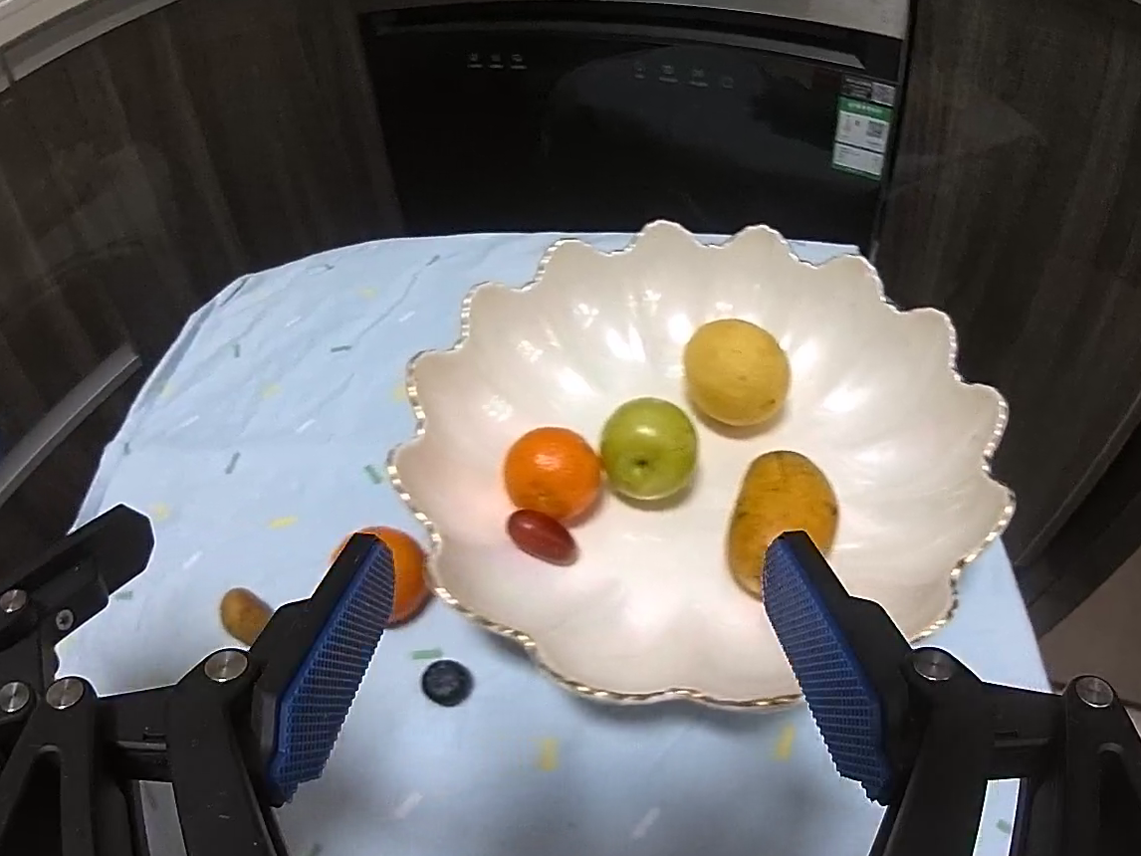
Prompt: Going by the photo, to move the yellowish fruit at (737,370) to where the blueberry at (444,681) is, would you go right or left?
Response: Left.

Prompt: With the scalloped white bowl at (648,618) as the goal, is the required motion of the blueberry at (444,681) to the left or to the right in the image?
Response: Right.

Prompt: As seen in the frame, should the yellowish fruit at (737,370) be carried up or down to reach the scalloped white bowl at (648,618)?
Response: Down.

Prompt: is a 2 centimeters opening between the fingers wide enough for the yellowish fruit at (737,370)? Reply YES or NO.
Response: NO.

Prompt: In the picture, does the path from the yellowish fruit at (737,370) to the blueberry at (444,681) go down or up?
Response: Down.

